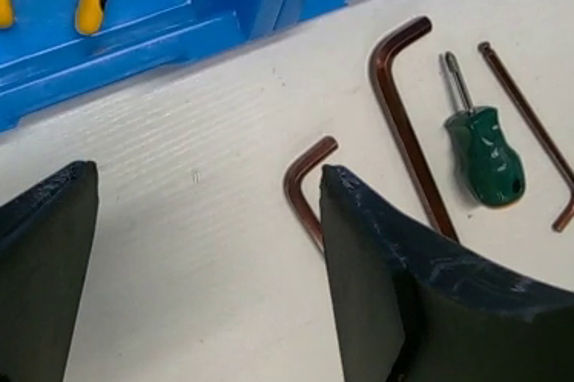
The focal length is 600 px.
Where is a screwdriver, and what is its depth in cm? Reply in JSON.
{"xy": [490, 166], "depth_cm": 35.1}
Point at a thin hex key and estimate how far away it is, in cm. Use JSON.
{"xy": [326, 146], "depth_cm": 33.3}
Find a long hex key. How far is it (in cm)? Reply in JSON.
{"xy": [381, 65], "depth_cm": 34.0}
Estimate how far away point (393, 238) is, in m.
0.095
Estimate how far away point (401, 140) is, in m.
0.351
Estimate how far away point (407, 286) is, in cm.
7.7
